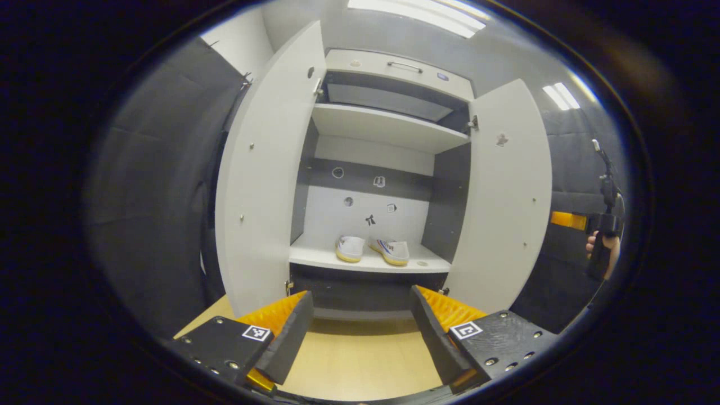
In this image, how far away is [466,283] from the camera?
1.358 feet

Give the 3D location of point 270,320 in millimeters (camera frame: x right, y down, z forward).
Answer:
(-58, 86, 83)

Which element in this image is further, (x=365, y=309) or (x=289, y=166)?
(x=365, y=309)

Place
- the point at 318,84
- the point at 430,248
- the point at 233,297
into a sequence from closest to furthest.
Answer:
1. the point at 233,297
2. the point at 318,84
3. the point at 430,248

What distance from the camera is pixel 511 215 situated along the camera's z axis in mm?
310

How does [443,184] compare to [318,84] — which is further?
[443,184]

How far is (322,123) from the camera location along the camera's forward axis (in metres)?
0.563

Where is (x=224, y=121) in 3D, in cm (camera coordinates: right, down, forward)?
(-84.6, -59.1, 76.9)

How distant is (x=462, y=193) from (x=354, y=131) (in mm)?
458

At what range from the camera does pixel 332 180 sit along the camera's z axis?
0.717 metres

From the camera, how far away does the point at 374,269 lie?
19.46 inches

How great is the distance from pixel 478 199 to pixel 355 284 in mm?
575

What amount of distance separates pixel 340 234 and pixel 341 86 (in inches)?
27.28

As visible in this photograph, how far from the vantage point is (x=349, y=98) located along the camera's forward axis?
646 millimetres

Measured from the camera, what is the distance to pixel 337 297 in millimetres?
559

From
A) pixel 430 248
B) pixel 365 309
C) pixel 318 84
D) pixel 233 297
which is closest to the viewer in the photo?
pixel 233 297

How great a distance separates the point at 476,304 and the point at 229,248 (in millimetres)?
567

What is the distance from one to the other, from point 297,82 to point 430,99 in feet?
1.554

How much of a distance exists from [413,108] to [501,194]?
54.0 centimetres

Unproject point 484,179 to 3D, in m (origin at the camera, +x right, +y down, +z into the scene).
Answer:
(0.357, -0.081, 0.419)

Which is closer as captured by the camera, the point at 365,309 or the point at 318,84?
the point at 318,84

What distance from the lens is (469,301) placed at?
0.369 metres

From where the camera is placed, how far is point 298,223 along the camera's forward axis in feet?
2.124
